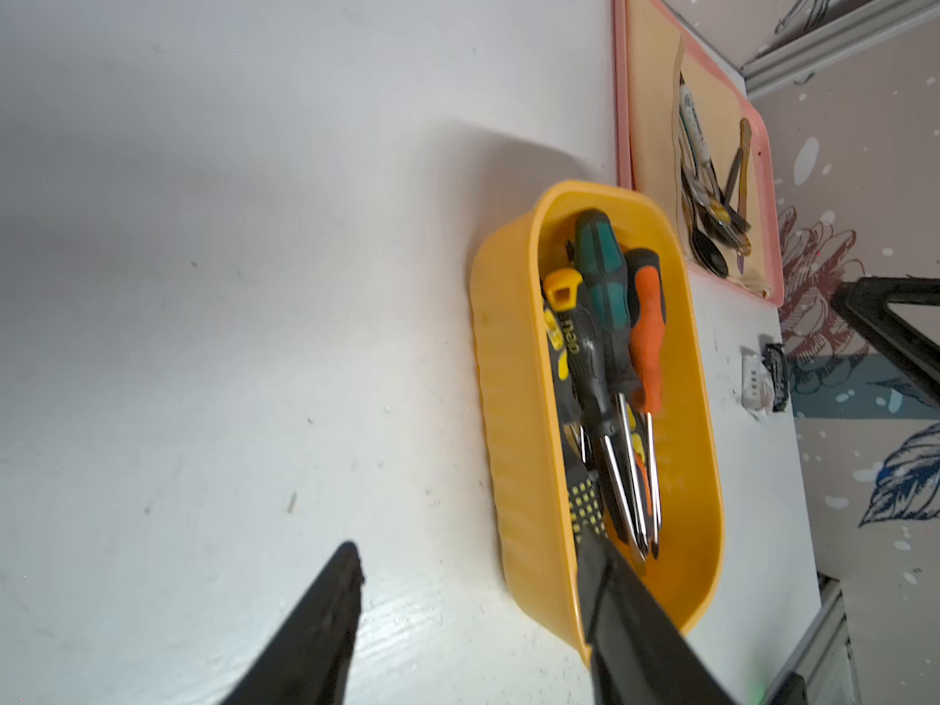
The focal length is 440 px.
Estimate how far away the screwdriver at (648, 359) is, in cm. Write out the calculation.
Actual size ≈ 18.0 cm
Opposite edges: (643, 248), (658, 545)
Size in the image = √((658 - 643)² + (545 - 248)²) = 297 px
Depth = focal length · actual size / size in the image = 440 · 18.0 / 297 = 26.7 cm
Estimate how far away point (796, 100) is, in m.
0.665
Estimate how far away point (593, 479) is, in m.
0.254
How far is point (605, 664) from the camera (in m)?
0.081
